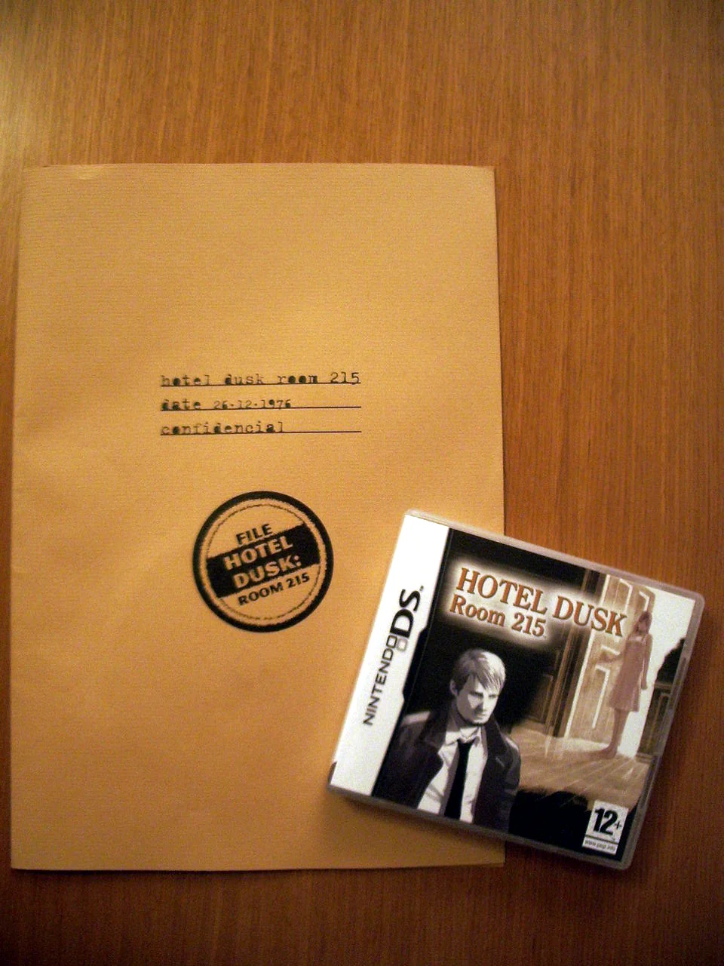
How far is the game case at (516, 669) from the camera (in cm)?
43.0
